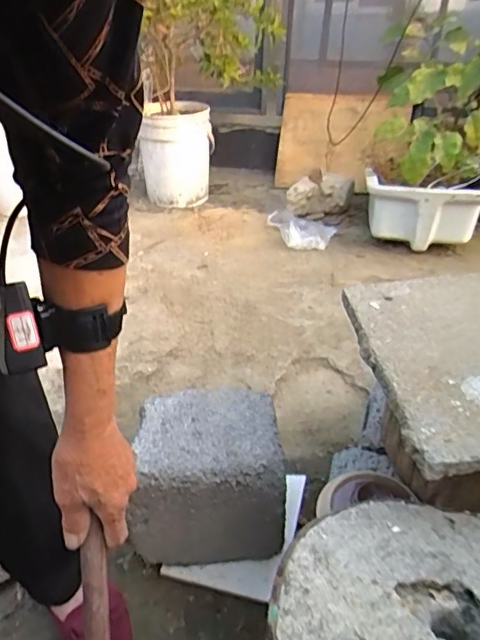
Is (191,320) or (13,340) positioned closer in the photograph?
(13,340)

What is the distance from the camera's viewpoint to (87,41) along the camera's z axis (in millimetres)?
275

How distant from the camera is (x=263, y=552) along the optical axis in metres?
0.753

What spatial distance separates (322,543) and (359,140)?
1829 millimetres

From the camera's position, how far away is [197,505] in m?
0.678

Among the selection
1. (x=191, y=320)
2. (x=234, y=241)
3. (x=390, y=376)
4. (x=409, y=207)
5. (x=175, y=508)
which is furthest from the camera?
(x=234, y=241)

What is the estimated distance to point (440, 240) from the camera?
1580 millimetres

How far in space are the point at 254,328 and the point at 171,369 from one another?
264 millimetres

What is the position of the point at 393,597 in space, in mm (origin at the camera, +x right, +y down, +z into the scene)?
(123, 222, 399)

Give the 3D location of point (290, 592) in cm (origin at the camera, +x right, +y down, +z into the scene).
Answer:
(4.0, 22.0, 39.9)

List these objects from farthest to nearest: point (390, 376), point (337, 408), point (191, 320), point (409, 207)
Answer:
point (409, 207)
point (191, 320)
point (337, 408)
point (390, 376)

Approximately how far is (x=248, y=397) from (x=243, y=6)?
1.243 m

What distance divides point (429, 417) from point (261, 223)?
1.441 metres

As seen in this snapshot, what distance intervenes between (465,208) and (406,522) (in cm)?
119.3

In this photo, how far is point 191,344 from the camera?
4.132 ft

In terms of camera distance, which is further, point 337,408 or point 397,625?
point 337,408

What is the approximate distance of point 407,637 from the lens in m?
0.369

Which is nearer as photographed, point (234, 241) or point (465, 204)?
point (465, 204)

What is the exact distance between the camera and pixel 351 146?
6.621ft

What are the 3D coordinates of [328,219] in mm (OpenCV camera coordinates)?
(322, -362, 1883)

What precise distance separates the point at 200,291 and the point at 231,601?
36.95 inches

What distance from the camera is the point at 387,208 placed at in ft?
5.101

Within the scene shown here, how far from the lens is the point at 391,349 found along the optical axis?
1.875 ft
